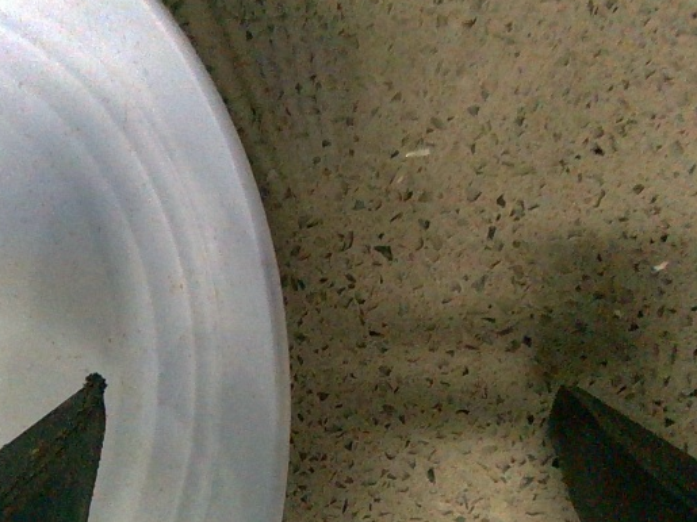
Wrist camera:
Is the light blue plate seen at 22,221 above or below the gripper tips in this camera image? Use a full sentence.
The light blue plate seen at 22,221 appears above the gripper tips in the camera image.

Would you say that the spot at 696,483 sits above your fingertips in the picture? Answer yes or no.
No.

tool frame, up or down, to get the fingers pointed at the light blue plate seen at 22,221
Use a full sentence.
To aim directly at the light blue plate seen at 22,221, the end effector must shift, in its own frame, up.

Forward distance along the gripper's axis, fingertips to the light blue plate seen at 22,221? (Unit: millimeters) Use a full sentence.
Along where the gripper points, the separation between its tips and the light blue plate seen at 22,221 is 29 mm.

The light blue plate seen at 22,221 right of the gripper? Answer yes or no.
no

